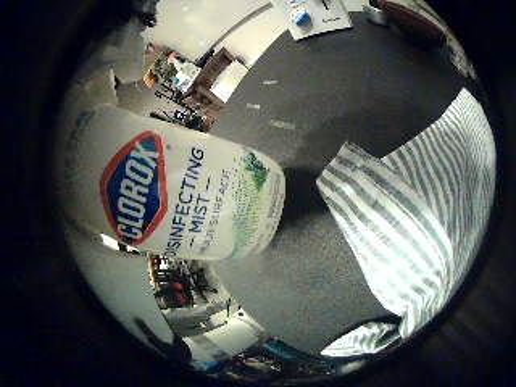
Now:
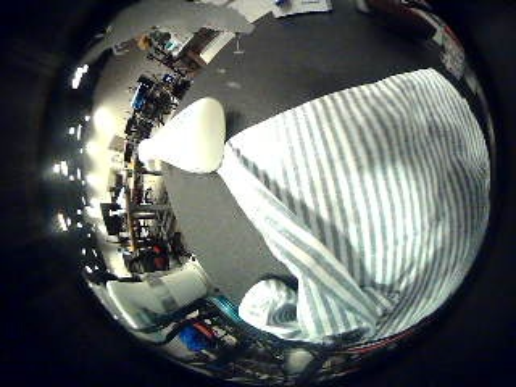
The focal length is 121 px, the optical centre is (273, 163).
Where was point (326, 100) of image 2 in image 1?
[413, 145]
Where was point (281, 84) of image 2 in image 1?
[355, 124]
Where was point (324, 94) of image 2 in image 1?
[407, 136]
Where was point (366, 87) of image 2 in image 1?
[434, 125]
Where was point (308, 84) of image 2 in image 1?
[387, 124]
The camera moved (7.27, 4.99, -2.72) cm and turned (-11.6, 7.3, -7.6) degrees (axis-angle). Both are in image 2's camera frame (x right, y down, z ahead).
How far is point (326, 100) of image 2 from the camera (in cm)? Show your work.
In image 1: (413, 145)
Lens distortion: too large to triangulate
Estimated depth ≈ 11.0 cm
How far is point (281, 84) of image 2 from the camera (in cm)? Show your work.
In image 1: (355, 124)
Lens distortion: too large to triangulate
Estimated depth ≈ 14.2 cm
